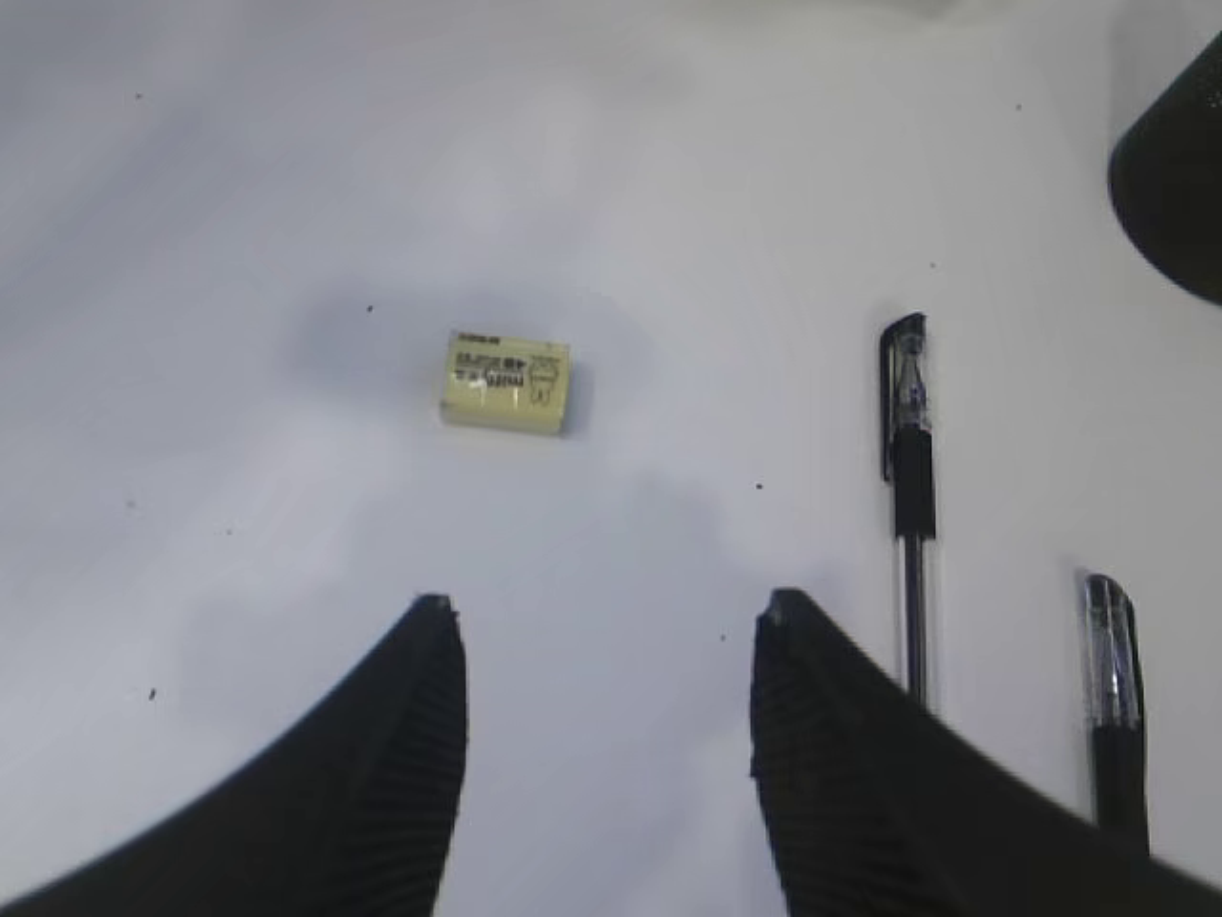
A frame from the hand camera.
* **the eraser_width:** 0.031 meters
